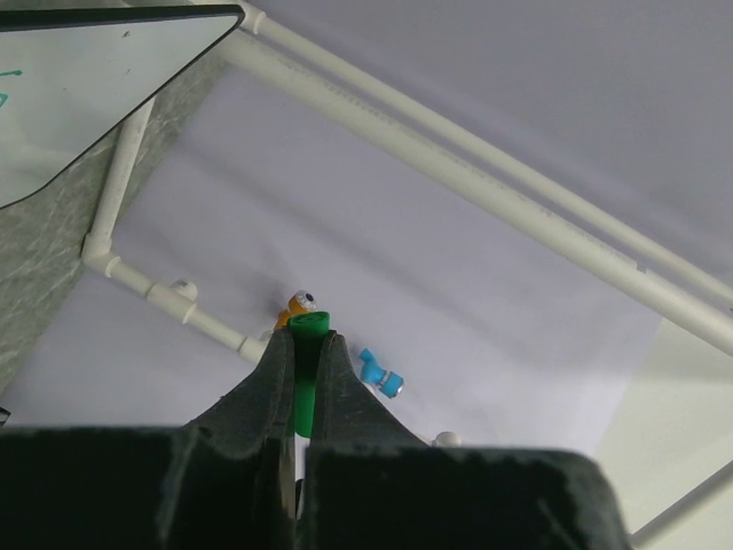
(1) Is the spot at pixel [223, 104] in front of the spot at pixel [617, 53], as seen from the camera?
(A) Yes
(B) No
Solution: (B)
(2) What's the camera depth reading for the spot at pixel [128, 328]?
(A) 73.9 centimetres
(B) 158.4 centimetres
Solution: (A)
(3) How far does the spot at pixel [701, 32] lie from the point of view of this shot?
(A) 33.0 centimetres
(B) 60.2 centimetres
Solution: (B)
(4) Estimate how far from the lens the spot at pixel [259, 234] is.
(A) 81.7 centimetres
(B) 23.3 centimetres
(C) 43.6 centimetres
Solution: (A)
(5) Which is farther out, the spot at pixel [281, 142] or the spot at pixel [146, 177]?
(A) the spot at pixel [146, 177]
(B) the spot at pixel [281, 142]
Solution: (B)
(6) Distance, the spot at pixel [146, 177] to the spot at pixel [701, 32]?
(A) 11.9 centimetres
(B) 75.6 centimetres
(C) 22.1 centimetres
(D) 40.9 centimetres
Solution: (B)
